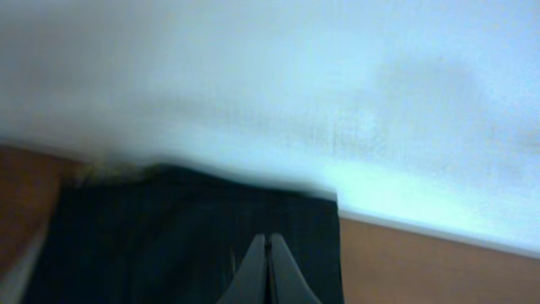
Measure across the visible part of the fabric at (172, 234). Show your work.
Physical size ≈ 28.6 cm
Edges: (48, 234), (338, 234)
Size in the image = 338 − 48 = 290 px
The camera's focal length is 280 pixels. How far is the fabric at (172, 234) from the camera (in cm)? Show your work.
Distance from the camera = focal length × physical size / size in the image = 280 × 28.6 / 290 = 27.6 cm
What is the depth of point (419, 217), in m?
0.327
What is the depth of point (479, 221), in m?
0.311
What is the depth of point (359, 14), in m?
0.148
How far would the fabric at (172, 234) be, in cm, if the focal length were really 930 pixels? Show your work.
Distance from the camera = focal length × physical size / size in the image = 930 × 28.6 / 290 = 91.7 cm
